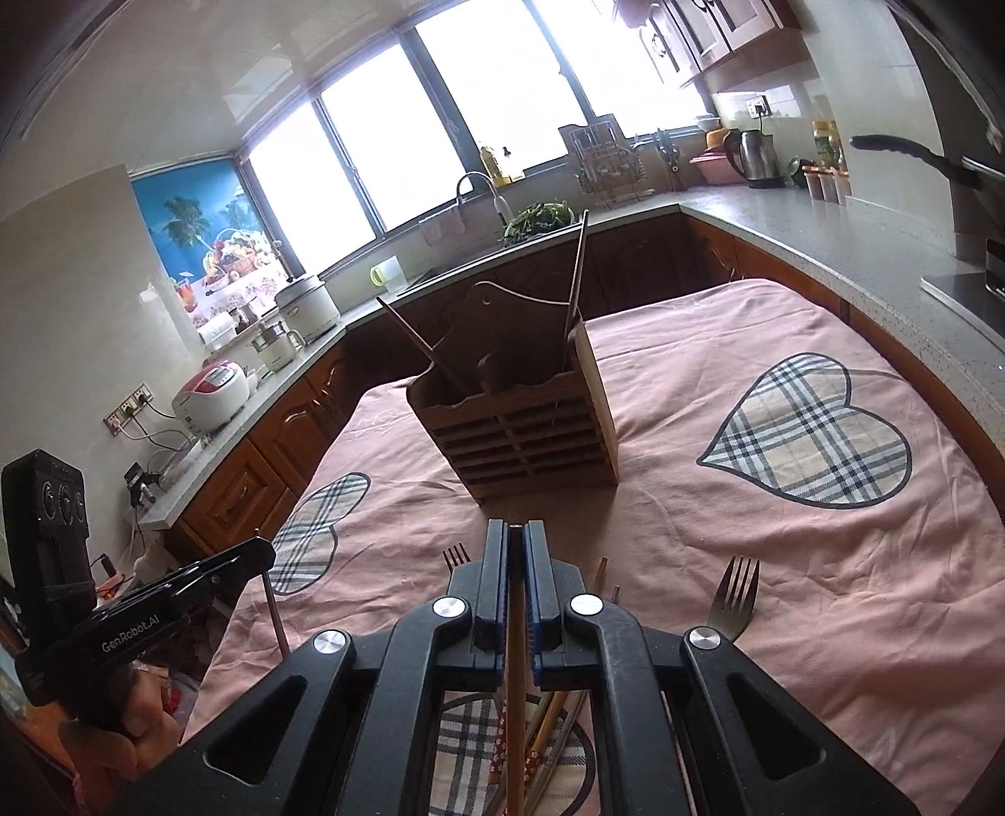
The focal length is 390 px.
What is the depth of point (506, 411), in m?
0.30
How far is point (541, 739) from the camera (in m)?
0.17
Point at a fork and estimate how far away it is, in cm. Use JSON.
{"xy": [730, 610], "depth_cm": 19.5}
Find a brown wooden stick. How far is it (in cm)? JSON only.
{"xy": [413, 335], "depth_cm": 35.0}
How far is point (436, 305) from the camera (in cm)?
144.1
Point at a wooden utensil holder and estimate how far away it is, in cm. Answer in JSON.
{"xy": [546, 434], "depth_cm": 30.9}
